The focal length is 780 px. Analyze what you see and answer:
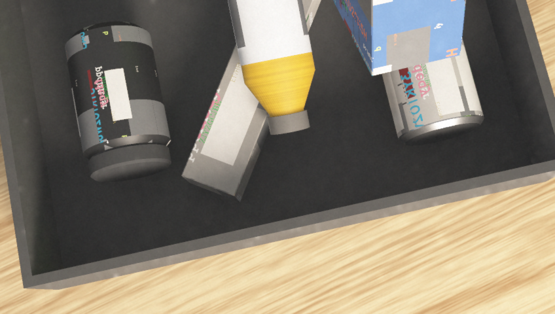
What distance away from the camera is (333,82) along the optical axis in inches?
25.41

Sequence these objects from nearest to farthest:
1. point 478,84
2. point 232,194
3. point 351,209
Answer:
point 351,209 → point 232,194 → point 478,84

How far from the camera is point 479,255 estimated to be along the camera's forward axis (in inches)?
24.26

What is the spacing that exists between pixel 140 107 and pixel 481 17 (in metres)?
0.289

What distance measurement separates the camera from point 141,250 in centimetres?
63.0

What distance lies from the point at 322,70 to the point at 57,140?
228 mm

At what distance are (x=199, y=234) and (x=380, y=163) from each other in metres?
0.156

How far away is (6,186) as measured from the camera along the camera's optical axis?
649mm

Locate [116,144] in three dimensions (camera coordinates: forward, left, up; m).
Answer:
(0.580, 0.120, 0.009)

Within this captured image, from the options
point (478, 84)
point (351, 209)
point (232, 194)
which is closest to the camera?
point (351, 209)

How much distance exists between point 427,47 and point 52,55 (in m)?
0.328

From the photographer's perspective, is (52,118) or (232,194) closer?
(232,194)

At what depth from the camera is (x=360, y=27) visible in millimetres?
515

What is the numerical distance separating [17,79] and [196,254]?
202 millimetres

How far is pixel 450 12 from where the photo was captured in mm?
492

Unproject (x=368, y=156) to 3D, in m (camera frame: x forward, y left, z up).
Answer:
(0.633, -0.074, 0.001)

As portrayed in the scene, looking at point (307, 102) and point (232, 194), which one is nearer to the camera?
point (232, 194)

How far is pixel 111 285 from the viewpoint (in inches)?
24.78

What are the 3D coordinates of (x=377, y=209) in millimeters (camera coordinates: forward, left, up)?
(553, -71, -37)

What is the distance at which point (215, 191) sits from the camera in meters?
0.625

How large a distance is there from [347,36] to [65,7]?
243mm

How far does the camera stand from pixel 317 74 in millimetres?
647
